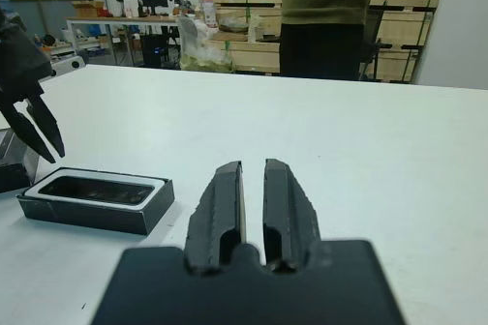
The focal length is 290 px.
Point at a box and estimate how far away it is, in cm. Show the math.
Location: (73, 196)
Endpoints: (24, 191), (167, 208)
Span in the image = sqrt((167 - 24)^2 + (208 - 191)^2) = 144 px
Real span ≈ 11.1 cm
Distance = focal length * real span / span in the image = 290 * 11.1 / 144 = 22.4 cm
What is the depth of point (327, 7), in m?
1.08
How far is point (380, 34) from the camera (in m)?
2.39
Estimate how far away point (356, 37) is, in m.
1.14
